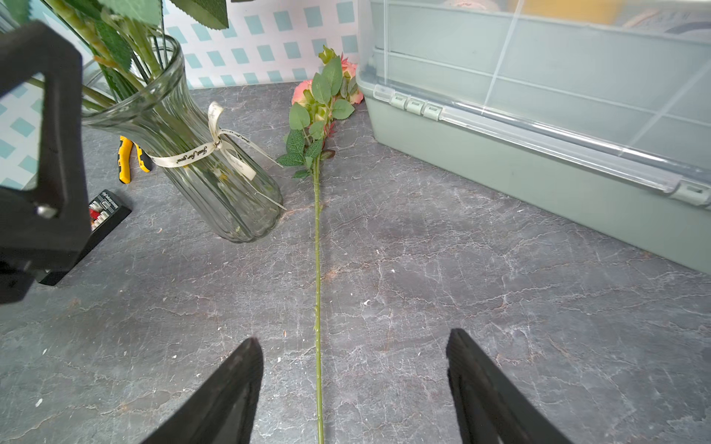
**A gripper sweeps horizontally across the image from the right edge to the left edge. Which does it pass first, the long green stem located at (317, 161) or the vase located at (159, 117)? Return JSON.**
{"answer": "the long green stem"}

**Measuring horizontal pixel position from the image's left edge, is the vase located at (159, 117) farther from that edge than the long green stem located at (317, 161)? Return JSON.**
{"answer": "no"}

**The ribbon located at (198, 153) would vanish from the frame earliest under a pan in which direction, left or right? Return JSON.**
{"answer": "right"}

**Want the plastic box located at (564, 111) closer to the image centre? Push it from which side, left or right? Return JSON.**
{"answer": "right"}

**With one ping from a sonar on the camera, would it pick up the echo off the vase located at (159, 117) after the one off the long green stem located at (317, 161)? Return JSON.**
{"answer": "no"}

